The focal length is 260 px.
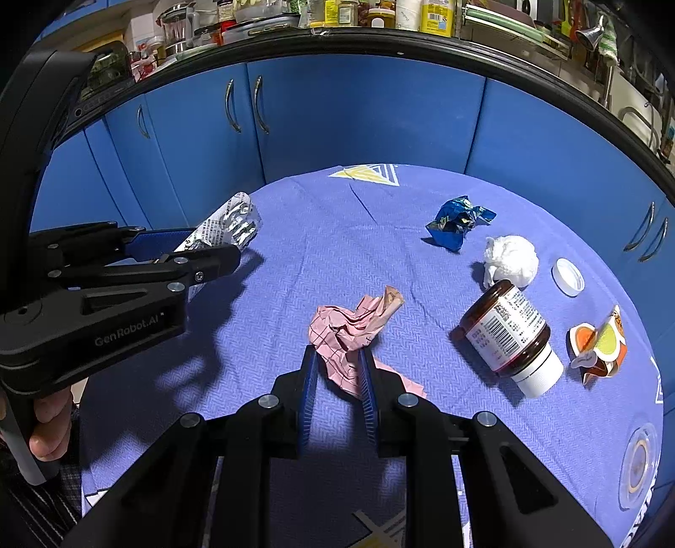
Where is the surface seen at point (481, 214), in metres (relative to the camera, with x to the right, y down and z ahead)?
(0.140, -0.071, 0.217)

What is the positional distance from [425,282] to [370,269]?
41mm

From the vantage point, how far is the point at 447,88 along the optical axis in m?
0.240

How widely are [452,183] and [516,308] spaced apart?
210 millimetres

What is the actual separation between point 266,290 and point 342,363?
0.270 ft

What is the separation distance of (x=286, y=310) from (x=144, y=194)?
3.121 ft

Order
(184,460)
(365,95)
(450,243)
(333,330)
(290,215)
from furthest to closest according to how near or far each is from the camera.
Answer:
(365,95) > (290,215) > (450,243) > (333,330) > (184,460)

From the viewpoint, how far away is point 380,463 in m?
0.109

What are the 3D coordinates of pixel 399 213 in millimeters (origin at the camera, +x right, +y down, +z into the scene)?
(58, -68, 228)

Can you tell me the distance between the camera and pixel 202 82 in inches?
13.36

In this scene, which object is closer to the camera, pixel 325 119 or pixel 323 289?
pixel 323 289

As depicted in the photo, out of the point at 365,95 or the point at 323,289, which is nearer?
the point at 323,289

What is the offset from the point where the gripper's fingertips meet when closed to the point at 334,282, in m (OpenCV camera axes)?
(-0.003, -0.040, 0.051)

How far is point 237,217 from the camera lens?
0.472ft

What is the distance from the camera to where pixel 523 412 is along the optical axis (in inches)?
4.66

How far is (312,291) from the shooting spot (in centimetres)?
17.5

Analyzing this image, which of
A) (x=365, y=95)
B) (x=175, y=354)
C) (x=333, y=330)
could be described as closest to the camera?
(x=333, y=330)

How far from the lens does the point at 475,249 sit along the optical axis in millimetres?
202

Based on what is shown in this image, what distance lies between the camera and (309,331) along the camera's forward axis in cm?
12.2

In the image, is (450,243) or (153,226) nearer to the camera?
(450,243)

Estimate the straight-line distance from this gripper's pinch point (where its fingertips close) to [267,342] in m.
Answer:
0.049

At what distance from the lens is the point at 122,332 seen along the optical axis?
0.202 feet

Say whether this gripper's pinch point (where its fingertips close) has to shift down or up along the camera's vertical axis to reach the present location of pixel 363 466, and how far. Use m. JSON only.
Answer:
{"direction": "down", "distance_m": 0.054}

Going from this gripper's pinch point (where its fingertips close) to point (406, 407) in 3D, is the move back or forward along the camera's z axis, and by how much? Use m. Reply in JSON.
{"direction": "back", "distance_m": 0.058}

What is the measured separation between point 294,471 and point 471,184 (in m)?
0.336

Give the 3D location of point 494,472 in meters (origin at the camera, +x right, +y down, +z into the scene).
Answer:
(0.038, 0.045, 0.042)

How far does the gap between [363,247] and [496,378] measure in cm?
13.7
